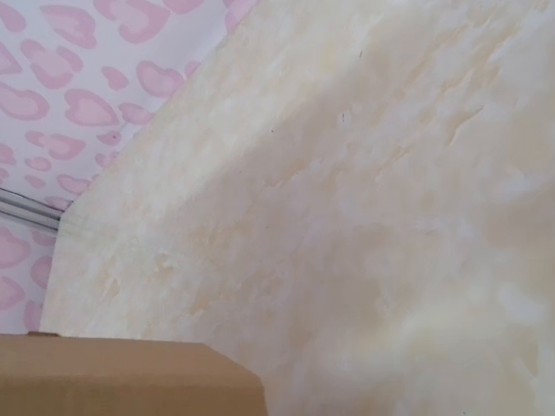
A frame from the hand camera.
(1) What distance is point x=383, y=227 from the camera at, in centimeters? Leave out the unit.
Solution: 29.1
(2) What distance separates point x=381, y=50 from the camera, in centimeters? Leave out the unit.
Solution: 34.9
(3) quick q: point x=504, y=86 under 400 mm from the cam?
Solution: yes
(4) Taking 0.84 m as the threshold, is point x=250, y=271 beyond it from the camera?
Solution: no
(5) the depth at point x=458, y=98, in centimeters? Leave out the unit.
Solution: 28.1
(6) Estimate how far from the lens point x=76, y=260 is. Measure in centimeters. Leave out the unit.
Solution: 73.5
